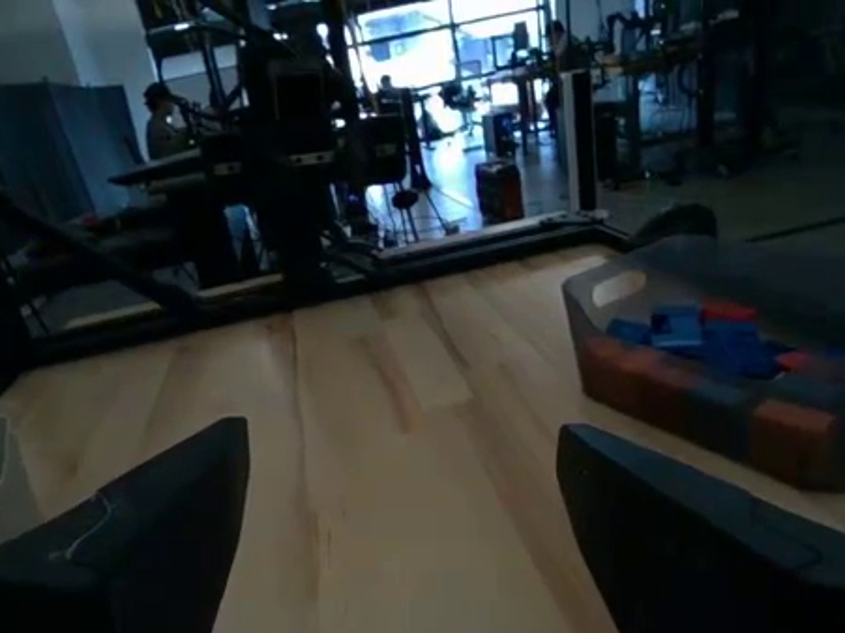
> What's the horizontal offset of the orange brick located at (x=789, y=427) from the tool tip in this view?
Close to 8.4 inches right.
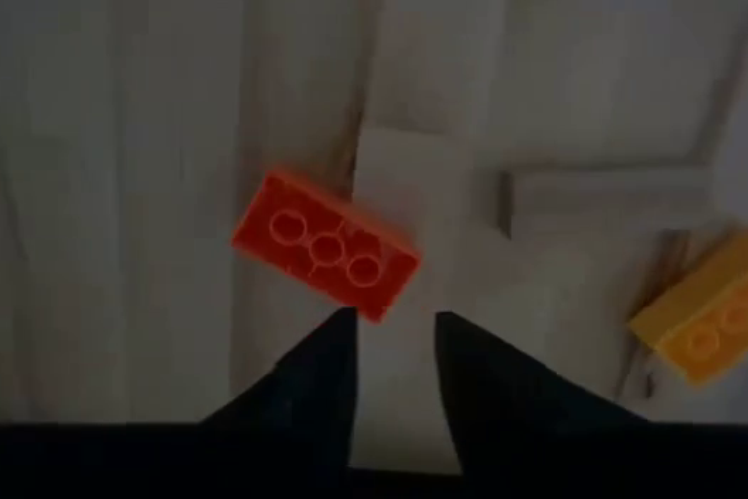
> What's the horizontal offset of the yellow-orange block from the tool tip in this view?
Close to 5.5 inches right.
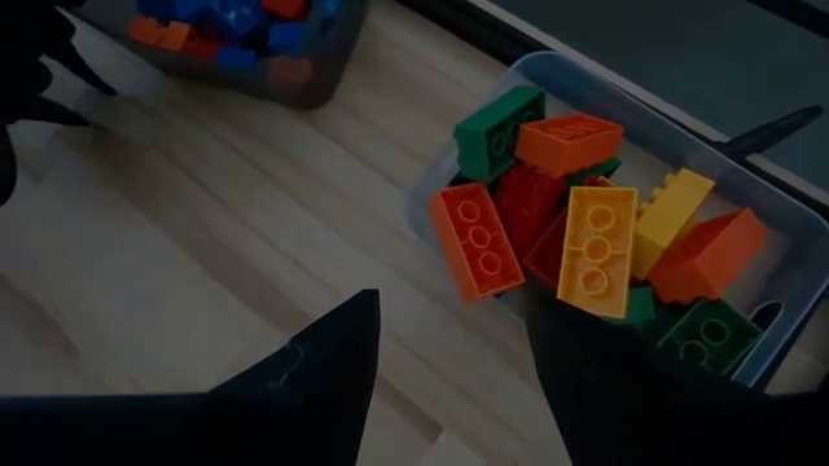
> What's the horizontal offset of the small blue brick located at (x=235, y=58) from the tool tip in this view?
Close to 6.0 inches left.
